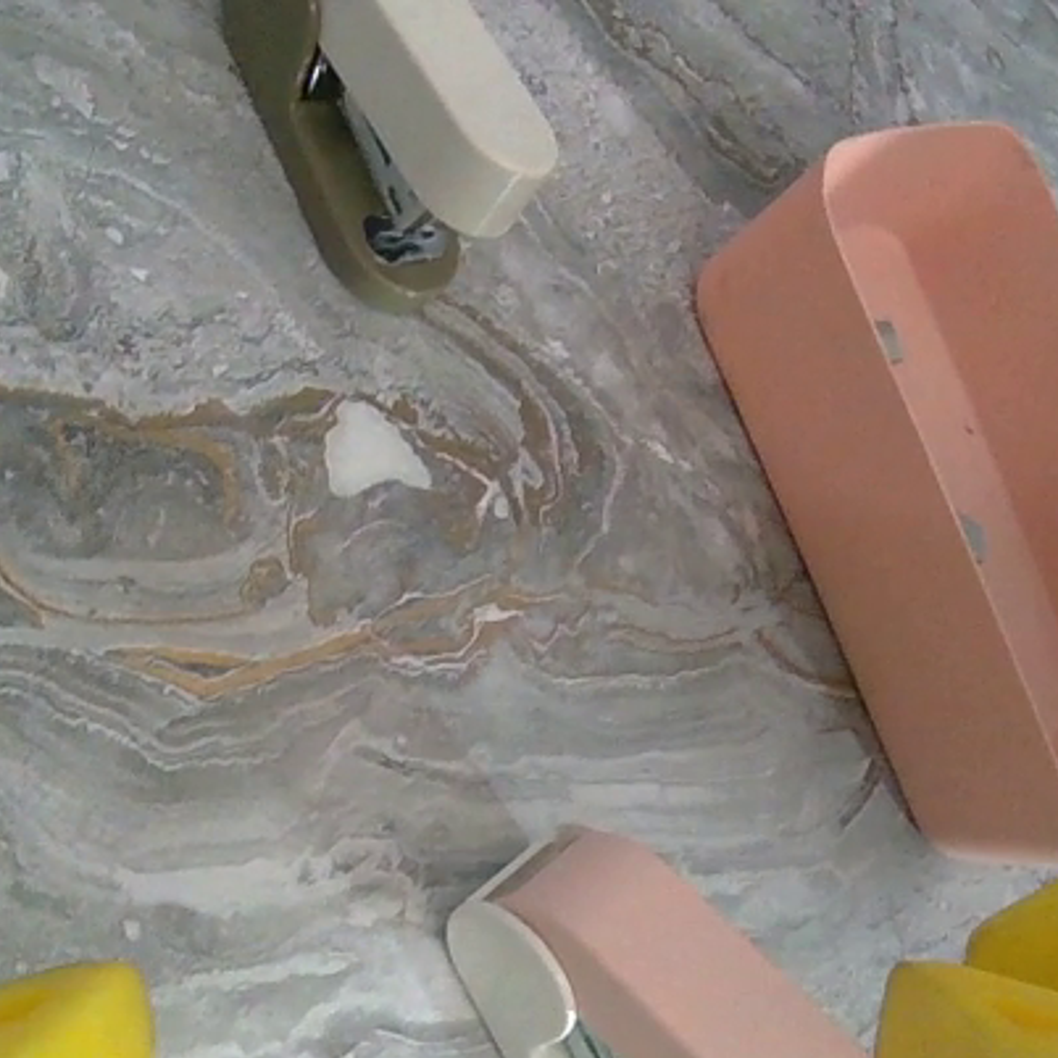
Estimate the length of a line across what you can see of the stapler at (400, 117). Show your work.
True size ≈ 4.5 cm
Endpoints: (284, 170), (511, 67)
Apparent size = √((511 - 284)² + (170 - 67)²) = 249 px
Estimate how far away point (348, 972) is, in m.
0.16
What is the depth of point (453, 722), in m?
0.18
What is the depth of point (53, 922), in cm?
13.8
